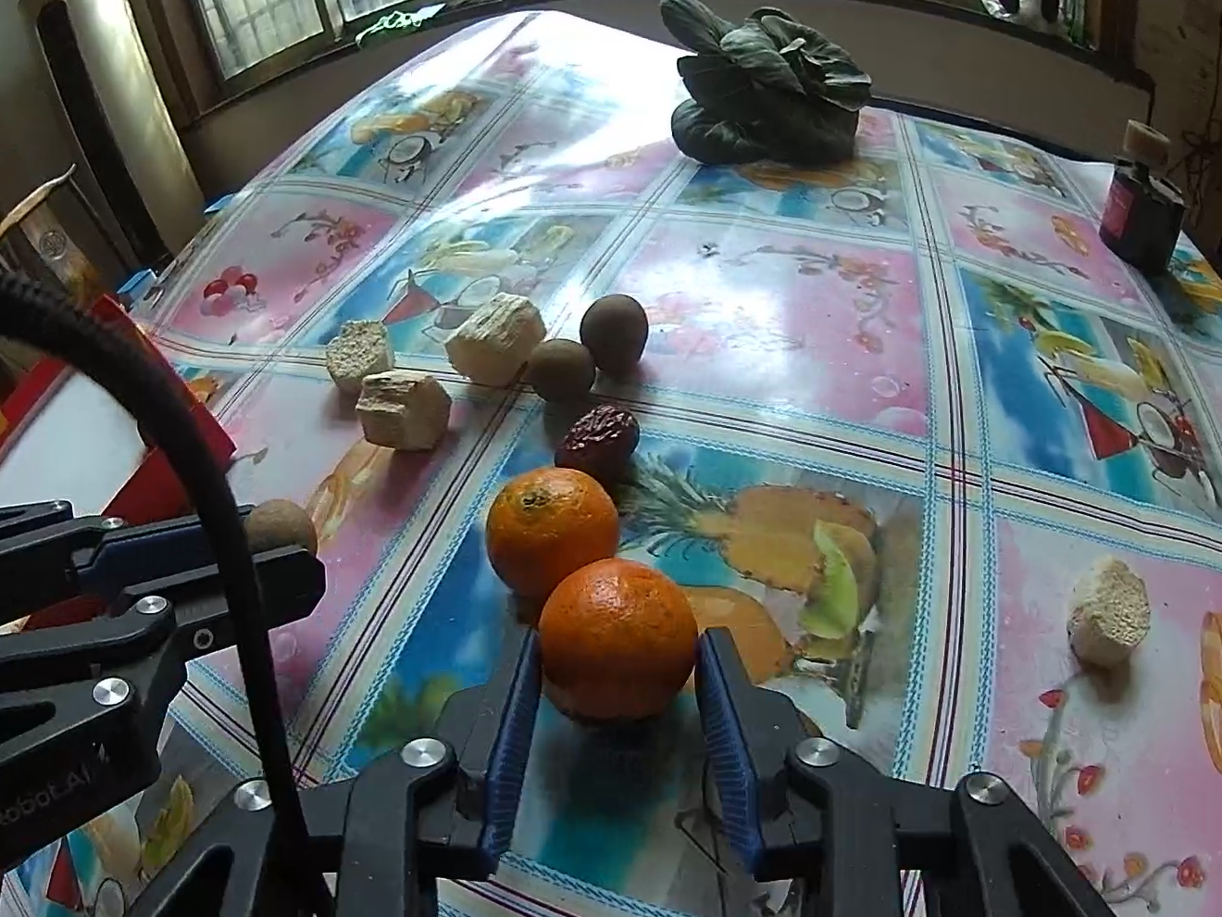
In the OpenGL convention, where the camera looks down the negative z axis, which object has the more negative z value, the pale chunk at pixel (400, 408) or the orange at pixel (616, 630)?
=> The pale chunk
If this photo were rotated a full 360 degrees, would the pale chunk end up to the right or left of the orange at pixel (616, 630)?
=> Left
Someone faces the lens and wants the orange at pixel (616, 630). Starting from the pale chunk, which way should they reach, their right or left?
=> Left
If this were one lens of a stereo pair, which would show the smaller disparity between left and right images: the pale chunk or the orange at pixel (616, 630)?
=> The pale chunk
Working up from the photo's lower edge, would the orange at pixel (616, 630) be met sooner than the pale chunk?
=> Yes
